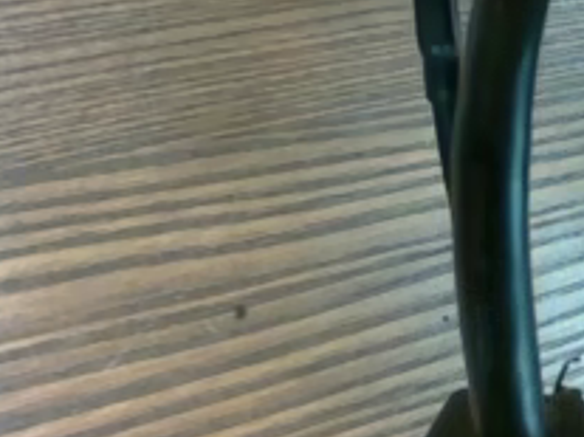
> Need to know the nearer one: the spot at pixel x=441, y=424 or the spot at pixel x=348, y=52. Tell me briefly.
Closer: the spot at pixel x=441, y=424
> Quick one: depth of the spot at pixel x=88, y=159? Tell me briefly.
I'd estimate 201mm.
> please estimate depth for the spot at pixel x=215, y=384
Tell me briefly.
230mm, roughly.
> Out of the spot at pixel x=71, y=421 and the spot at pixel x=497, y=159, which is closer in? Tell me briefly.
The spot at pixel x=497, y=159, I think.
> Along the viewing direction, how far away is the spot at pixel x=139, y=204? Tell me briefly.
Roughly 208mm from the viewpoint.
